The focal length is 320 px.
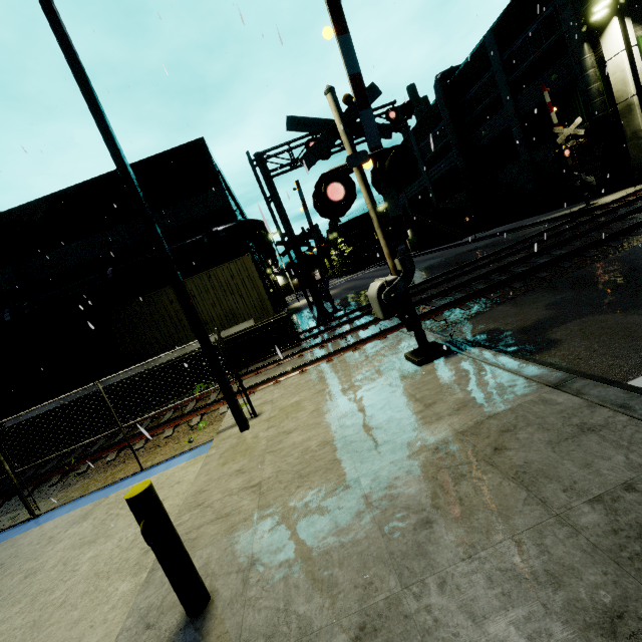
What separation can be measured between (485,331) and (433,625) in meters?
6.17

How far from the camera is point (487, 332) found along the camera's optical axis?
7.04m

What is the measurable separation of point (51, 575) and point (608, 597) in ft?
20.2

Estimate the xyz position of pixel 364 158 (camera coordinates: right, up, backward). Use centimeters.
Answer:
(77, 286, -568)

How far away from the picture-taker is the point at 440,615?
2018 mm

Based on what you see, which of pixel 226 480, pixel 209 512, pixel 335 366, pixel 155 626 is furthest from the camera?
pixel 335 366

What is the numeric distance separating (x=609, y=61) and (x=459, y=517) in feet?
91.6

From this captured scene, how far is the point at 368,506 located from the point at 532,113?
105ft

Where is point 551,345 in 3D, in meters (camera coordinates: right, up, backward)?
(3.84, -0.41, -5.35)

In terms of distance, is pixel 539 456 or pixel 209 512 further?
pixel 209 512

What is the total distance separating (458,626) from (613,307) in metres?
6.24

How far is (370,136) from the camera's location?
5781mm

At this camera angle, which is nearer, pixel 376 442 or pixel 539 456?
pixel 539 456

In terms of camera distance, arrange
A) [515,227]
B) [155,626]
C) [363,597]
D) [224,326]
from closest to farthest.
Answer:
[363,597]
[155,626]
[224,326]
[515,227]

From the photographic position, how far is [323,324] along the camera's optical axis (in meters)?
15.3

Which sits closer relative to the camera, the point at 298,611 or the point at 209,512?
the point at 298,611

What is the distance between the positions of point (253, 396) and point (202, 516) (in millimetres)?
4404

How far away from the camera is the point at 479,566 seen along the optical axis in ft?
7.23

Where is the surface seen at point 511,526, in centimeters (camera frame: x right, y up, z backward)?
(141, -153, -239)

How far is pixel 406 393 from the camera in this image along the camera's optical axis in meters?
5.13

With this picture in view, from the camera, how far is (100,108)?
556cm

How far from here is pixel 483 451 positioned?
324cm

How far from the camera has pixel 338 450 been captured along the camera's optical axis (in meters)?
4.31
